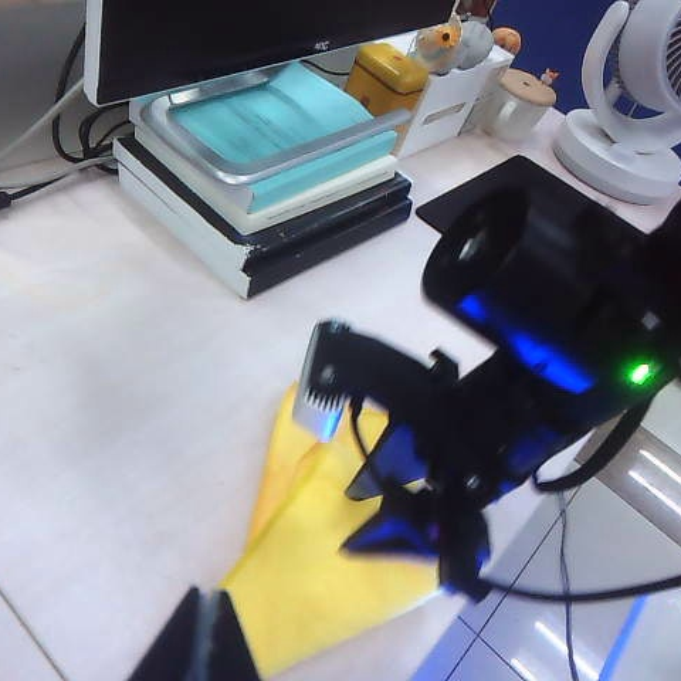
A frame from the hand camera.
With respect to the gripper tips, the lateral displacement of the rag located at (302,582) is 3 cm right.
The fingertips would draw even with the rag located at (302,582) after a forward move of 24 cm.
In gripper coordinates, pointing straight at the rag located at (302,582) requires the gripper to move down.
